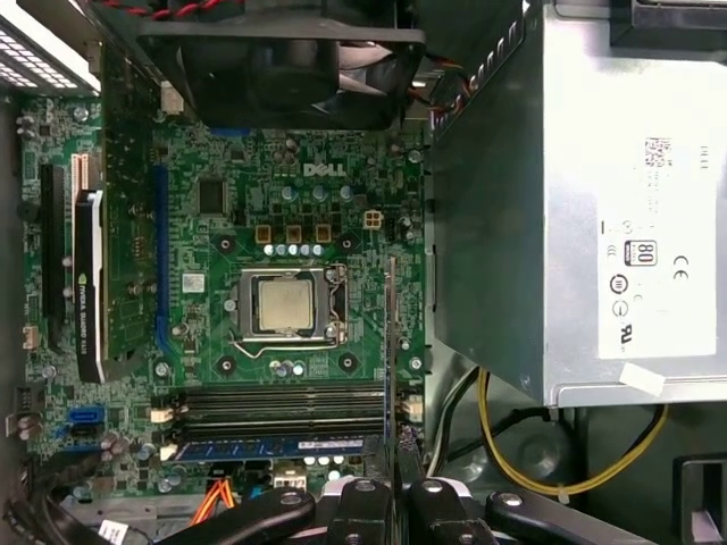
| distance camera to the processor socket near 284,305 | 275 mm |
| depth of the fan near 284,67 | 166 mm |
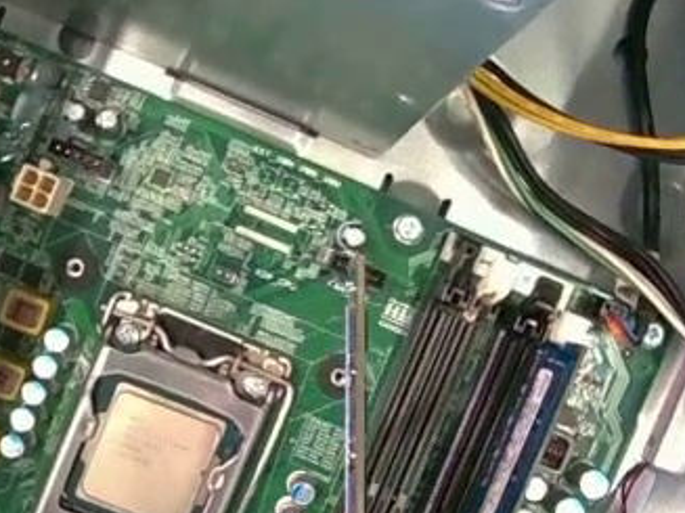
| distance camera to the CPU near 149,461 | 210 mm |
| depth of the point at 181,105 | 219 mm |
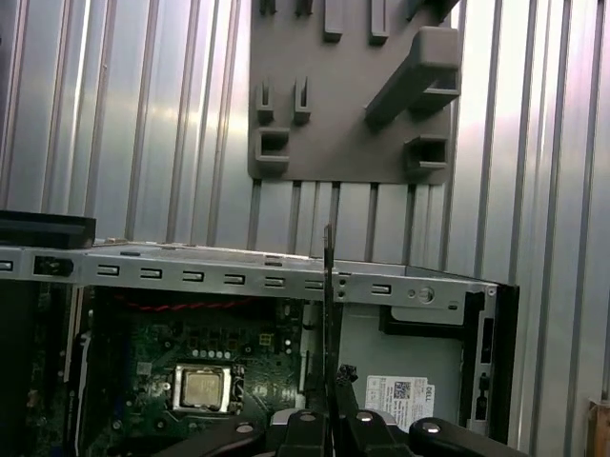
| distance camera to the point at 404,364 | 228 mm |
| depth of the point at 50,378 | 338 mm |
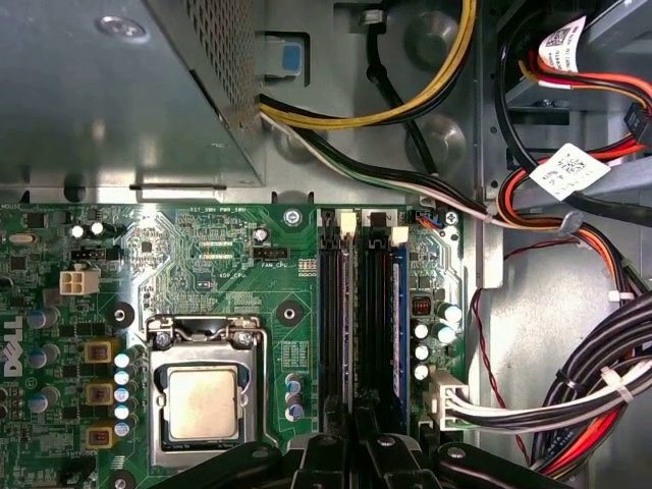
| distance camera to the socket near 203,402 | 175 mm |
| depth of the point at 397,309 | 164 mm |
